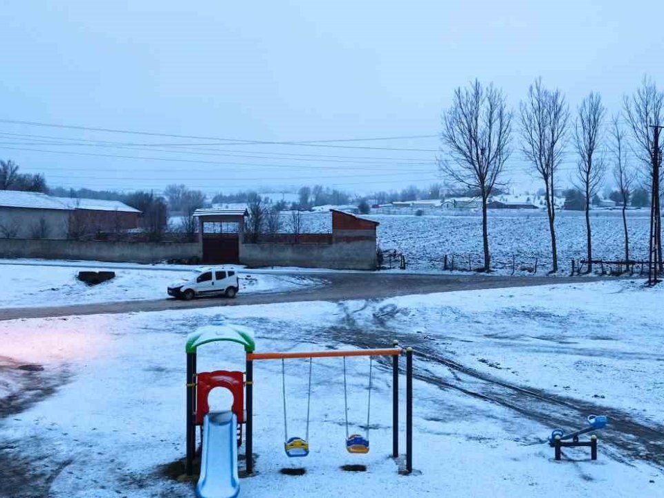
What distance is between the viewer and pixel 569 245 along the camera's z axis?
6321 centimetres

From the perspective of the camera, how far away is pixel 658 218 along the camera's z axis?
114ft

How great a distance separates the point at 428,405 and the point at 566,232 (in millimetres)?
65123

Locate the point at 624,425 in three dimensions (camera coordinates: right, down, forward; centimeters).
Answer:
(514, 310, 1100)

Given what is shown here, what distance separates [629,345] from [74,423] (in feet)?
51.4

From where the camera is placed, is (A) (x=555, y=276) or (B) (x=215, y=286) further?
(A) (x=555, y=276)

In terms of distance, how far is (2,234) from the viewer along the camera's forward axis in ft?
179

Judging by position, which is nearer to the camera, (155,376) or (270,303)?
(155,376)

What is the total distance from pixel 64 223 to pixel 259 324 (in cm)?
4733

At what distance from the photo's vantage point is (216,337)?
27.9 feet

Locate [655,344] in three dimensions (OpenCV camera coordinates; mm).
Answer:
(9962, 2935, 19194)

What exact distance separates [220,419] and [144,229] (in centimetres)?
5929

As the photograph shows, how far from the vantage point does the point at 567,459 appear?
29.2 ft

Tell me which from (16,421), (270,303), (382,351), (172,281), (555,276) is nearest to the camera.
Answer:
(382,351)

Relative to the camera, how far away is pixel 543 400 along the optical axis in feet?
41.9

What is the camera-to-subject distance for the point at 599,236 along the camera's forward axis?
69578 mm

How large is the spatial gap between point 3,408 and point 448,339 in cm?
1273

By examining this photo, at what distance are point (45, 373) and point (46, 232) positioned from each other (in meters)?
48.8

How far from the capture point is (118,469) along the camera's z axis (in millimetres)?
8616

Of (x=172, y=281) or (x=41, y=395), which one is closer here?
(x=41, y=395)

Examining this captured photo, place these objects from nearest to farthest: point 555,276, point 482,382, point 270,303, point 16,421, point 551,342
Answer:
point 16,421 → point 482,382 → point 551,342 → point 270,303 → point 555,276

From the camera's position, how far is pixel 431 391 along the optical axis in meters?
13.5

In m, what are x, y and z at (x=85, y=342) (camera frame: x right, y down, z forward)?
(-6.94, 2.63, 18.66)
